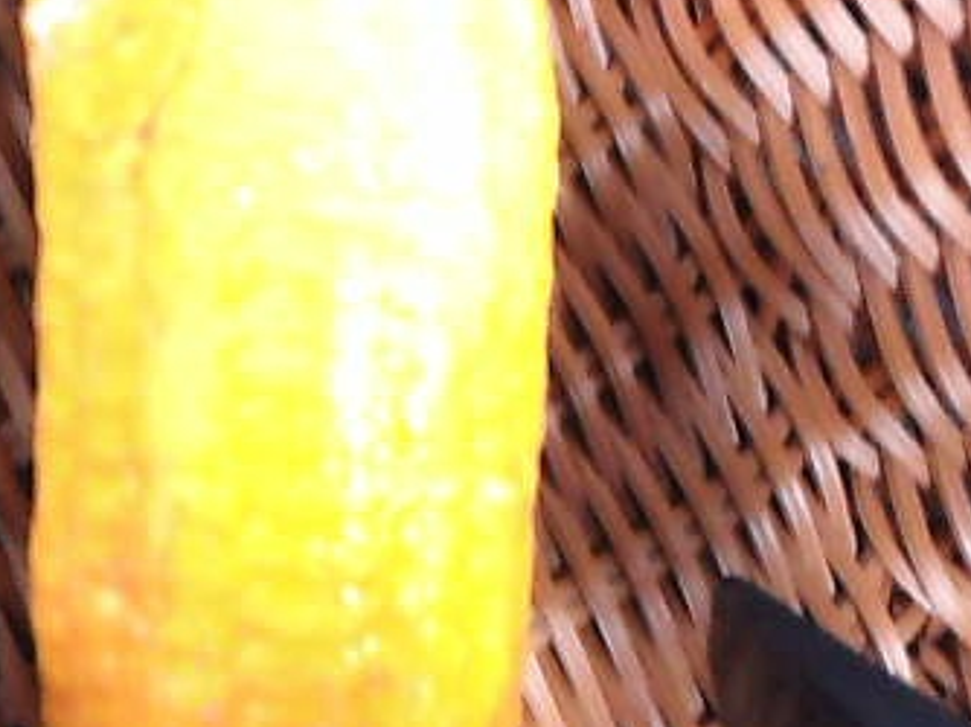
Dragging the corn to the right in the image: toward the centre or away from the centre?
Toward the centre
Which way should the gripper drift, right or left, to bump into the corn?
Left
